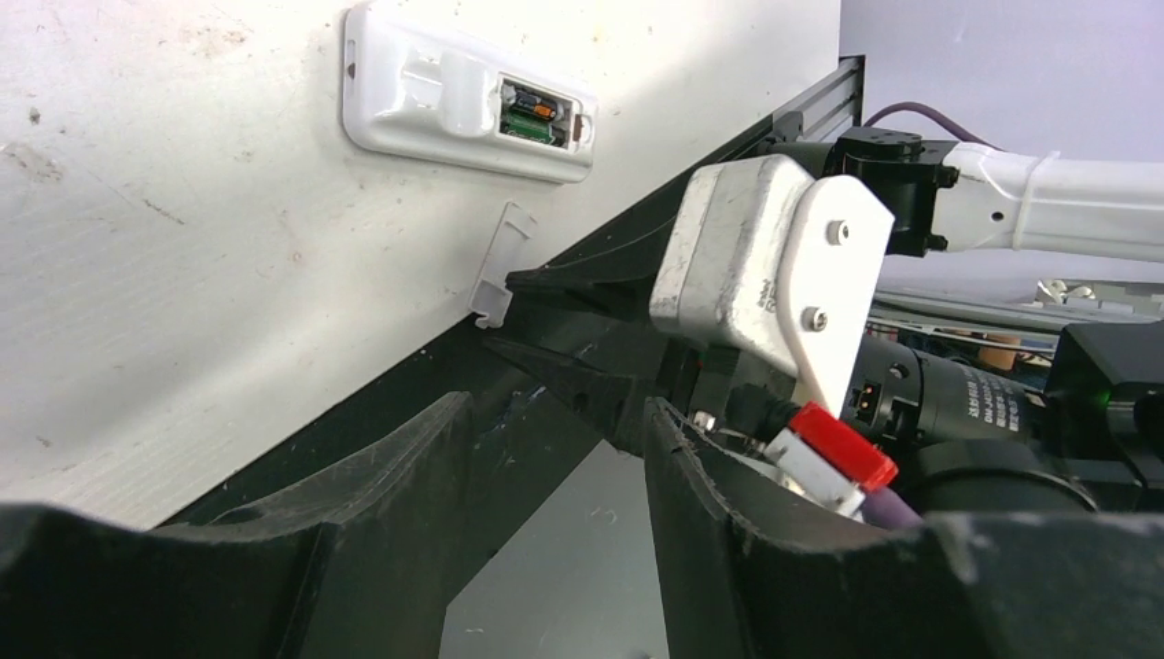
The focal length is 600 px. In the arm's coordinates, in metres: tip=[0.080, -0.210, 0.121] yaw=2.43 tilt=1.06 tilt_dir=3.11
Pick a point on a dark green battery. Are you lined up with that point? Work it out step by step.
Dark green battery: pixel (523, 126)
Where the gripper would land if lowered straight down: (310, 326)
Offset right in the image ≈ 0.096 m
Offset up in the image ≈ 0.069 m
Image right, in the arm's axes = (cos(yaw), sin(yaw)) = (cos(2.43), sin(2.43)) = (-0.757, 0.653)
Image up, in the arm's axes = (-sin(yaw), cos(yaw)) = (-0.653, -0.757)
Move = offset right * image right + offset up * image up = 0.096 * (-0.757, 0.653) + 0.069 * (-0.653, -0.757) = (-0.118, 0.010) m
Goal = tip + move = (0.080, -0.210) + (-0.118, 0.010) = (-0.038, -0.200) m
Distance to move = sqrt((-0.118)^2 + 0.010^2) = 0.118 m
Lined up (within 0.02 m)? 0.118 >= 0.02, so no
